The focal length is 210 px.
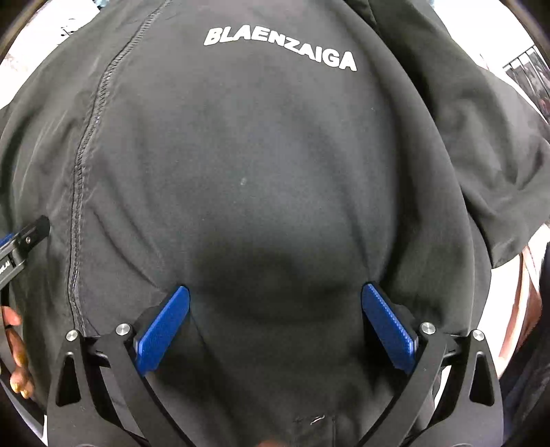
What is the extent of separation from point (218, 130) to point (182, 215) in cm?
4.8

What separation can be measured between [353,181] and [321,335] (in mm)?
84

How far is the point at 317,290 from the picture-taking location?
103mm

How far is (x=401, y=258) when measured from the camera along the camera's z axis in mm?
97

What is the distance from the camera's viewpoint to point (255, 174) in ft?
0.328

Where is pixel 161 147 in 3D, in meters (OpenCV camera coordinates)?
(-0.064, -0.042, 0.101)

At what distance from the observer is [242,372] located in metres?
0.096

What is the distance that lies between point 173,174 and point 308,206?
0.239 ft

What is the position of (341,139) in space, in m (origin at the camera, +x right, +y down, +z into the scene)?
(0.034, -0.043, 0.099)

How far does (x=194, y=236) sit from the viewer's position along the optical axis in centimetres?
10.2

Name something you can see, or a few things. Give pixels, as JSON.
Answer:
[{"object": "dark wire rack", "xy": [529, 72]}]

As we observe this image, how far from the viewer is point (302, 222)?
10.1 centimetres

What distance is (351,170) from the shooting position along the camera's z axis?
0.328ft

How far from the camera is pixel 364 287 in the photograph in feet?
0.337

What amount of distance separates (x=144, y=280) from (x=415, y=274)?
15.2 cm
